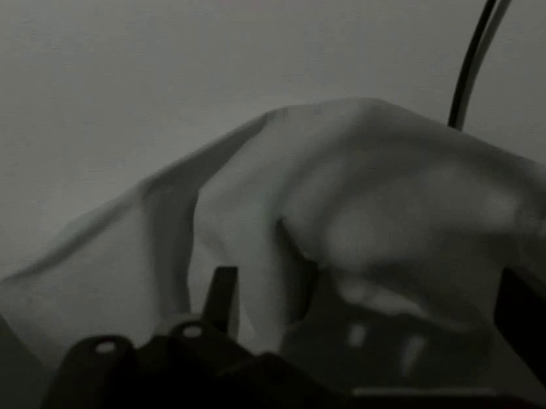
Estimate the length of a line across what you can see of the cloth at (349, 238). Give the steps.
True span ≈ 21.1 cm
Edge pixels: (69, 227), (519, 246)
Span in pixels = √((519 − 69)² + (246 − 227)²) = 450 px
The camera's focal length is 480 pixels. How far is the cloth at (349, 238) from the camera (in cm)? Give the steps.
Depth = focal length × true span ÷ span in pixels = 480 × 21.1 ÷ 450 = 22.5 cm
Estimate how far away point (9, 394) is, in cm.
28.1
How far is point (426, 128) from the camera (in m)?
0.217
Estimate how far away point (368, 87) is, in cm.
22.2
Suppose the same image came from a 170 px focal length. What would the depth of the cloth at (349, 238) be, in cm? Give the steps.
Depth = focal length × true span ÷ span in pixels = 170 × 21.1 ÷ 450 = 8.0 cm
